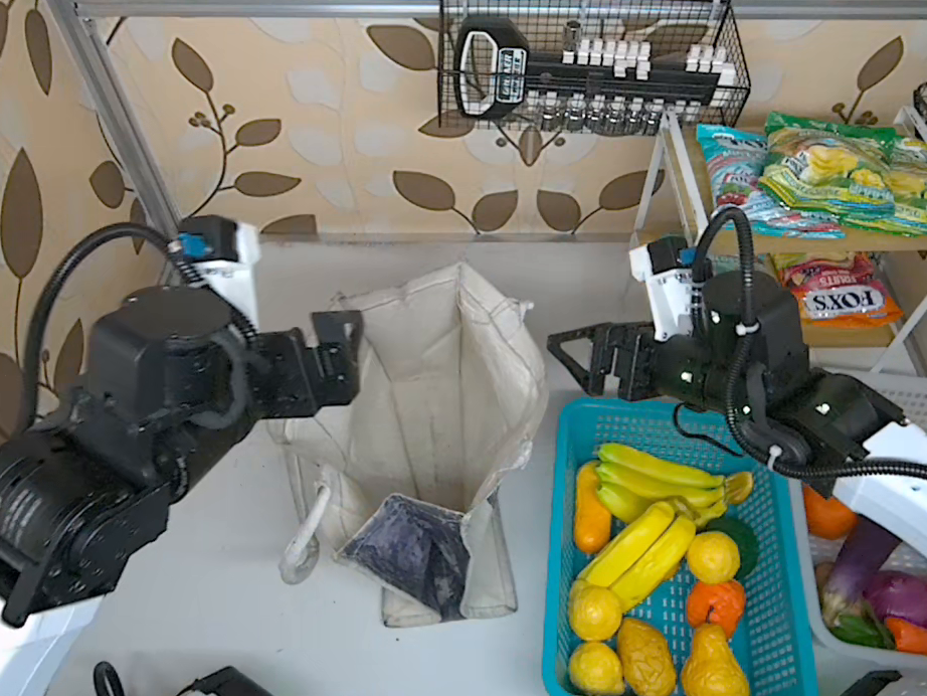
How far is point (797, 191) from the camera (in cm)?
75.4
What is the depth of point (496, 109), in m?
0.892
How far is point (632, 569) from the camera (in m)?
0.808
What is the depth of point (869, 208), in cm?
71.4
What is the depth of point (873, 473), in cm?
50.8
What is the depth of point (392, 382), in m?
1.022
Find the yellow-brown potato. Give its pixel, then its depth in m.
(645, 648), 0.779 m
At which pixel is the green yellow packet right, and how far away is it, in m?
(925, 199), 0.762 m
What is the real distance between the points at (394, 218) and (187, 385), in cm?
84.1
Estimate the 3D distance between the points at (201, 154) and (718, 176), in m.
0.778
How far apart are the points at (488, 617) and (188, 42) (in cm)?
83.5
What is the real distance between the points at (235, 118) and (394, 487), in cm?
59.1
